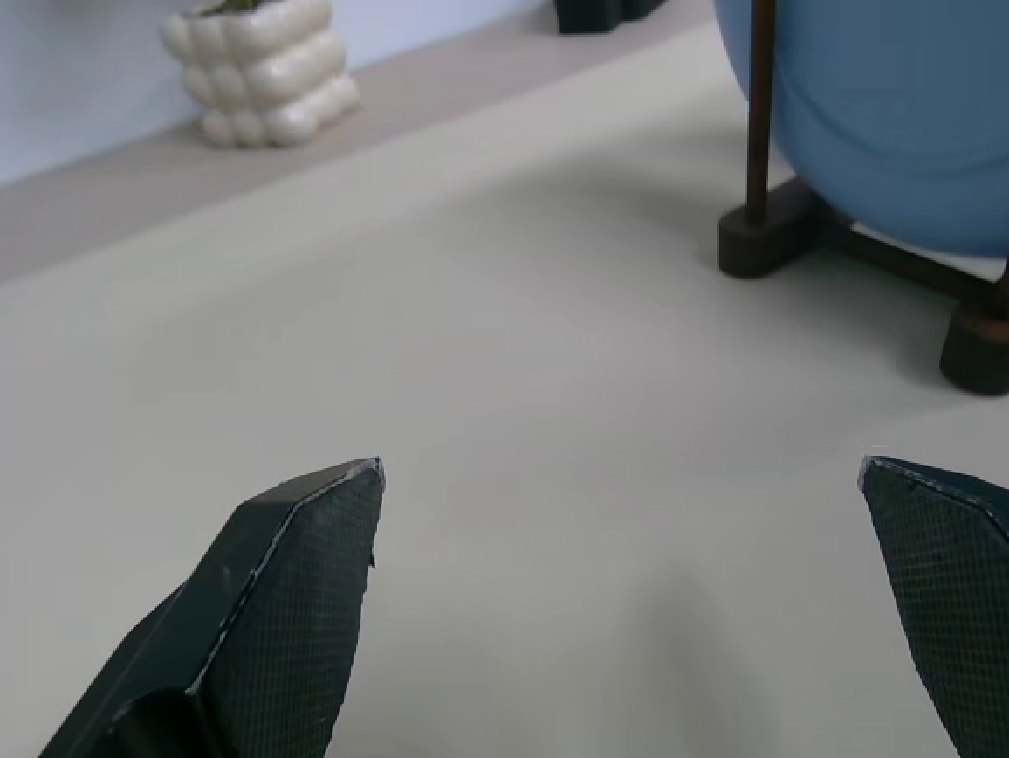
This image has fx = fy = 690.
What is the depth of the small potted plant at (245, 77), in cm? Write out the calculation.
Real size: about 10.9 cm
Edge pixels: (189, 94), (345, 47)
Apparent size = sqrt((345 - 189)^2 + (94 - 47)^2) = 163 px
Distance = focal length * real size / apparent size = 690 * 10.9 / 163 = 46.1 cm
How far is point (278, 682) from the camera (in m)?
0.07
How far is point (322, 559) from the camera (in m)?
0.08
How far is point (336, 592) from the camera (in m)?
0.08
